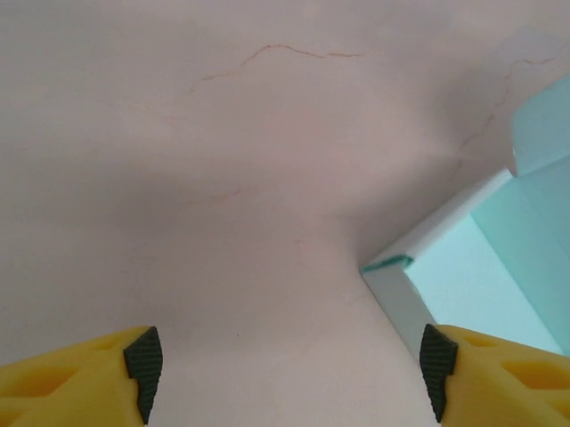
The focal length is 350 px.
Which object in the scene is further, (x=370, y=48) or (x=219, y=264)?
(x=370, y=48)

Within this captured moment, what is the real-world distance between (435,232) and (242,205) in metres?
0.101

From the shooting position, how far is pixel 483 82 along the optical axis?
0.290 metres

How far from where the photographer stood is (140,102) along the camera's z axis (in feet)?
0.604

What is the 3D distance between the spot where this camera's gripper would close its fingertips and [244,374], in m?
0.081

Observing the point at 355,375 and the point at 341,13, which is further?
the point at 341,13

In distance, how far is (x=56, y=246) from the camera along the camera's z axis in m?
0.151

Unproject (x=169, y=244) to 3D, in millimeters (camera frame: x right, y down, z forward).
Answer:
(-56, 15, 168)

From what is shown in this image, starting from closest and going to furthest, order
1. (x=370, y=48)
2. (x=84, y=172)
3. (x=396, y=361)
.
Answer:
(x=84, y=172), (x=396, y=361), (x=370, y=48)

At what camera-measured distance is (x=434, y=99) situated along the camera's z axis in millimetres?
263

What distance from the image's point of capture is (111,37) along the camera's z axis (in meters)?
0.190

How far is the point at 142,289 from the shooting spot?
0.158 meters

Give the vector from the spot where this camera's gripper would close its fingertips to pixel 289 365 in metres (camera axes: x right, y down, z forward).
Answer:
(0.001, 0.039, 0.076)

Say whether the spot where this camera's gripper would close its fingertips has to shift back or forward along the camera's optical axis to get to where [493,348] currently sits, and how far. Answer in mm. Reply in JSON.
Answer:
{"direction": "back", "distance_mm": 19}

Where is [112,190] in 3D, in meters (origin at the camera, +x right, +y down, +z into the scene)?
(-0.082, -0.011, 0.166)

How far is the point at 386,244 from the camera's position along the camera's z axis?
209mm

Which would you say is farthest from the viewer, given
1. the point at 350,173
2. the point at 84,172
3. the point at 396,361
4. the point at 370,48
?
the point at 370,48

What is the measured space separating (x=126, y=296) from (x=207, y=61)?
5.45 inches

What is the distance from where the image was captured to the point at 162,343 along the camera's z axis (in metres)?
0.154

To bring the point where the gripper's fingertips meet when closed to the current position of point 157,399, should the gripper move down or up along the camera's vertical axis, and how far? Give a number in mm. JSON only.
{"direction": "down", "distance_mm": 44}

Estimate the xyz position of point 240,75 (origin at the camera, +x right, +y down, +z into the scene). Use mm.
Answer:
(-27, -83, 210)

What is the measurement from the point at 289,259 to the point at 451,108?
7.15 inches

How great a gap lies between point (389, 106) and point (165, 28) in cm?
15.3

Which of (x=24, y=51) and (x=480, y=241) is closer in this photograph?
(x=24, y=51)

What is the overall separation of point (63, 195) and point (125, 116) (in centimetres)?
5.0

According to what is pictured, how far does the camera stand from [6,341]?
0.447 feet

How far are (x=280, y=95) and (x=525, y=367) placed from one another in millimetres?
186
